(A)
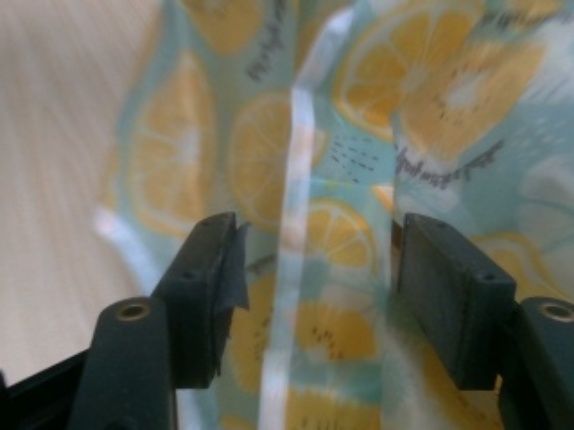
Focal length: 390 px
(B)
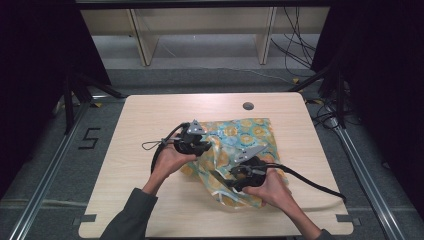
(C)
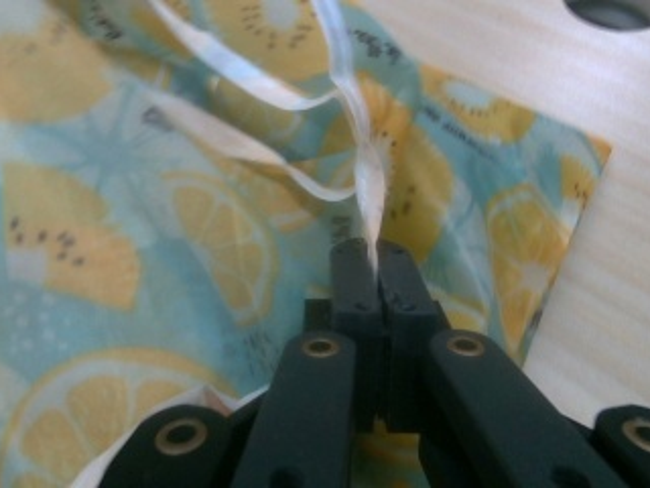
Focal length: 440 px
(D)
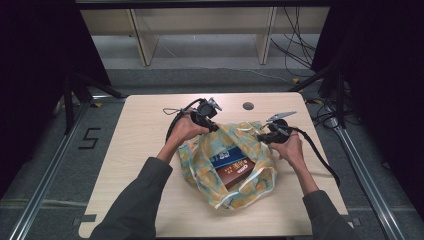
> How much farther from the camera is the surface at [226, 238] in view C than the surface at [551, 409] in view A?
75 mm
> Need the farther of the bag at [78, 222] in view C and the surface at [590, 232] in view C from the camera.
The surface at [590, 232] in view C
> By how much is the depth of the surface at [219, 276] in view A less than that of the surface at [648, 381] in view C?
55 mm
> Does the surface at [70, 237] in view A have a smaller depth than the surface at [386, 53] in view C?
No
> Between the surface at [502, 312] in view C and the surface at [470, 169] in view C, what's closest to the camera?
The surface at [502, 312] in view C
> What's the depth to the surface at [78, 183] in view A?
218 mm
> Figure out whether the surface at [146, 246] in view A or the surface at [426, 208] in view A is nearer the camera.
The surface at [426, 208] in view A
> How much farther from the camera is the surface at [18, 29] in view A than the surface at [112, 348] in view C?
165 mm
